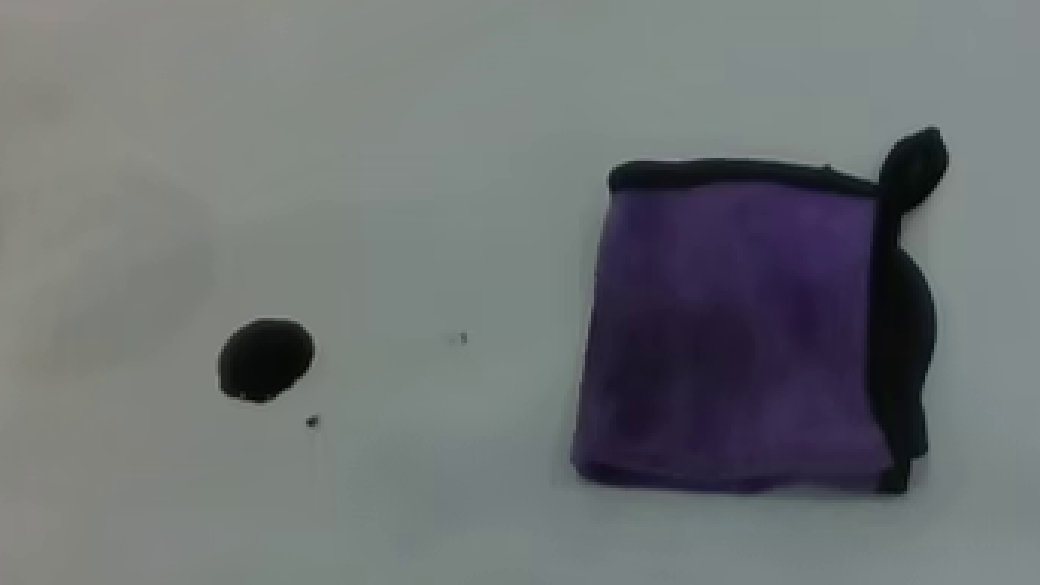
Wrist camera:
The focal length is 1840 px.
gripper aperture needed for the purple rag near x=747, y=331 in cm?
11.1 cm
